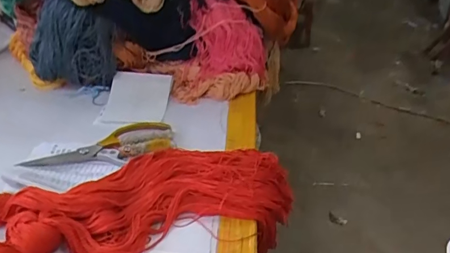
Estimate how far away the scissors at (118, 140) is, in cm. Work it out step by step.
Edge pixels: (16, 165), (168, 124)
True span parallel to the image plane ≈ 23.1 cm
Apparent span = √((168 − 16)² + (165 − 124)²) = 157 px
Focal length ≈ 420 px
Distance from the camera = focal length × true span ÷ apparent span = 420 × 23.1 ÷ 157 = 61.8 cm
